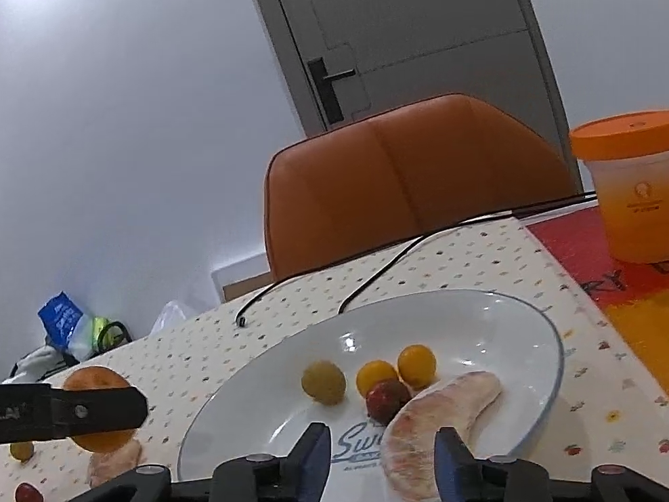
A grasp on the green-yellow round fruit requires a jaw opening of about 0.028 m.
The camera depth at the orange-lidded jar is 0.332 m.
Looking through the camera, the green-yellow round fruit is about 0.307 m away.
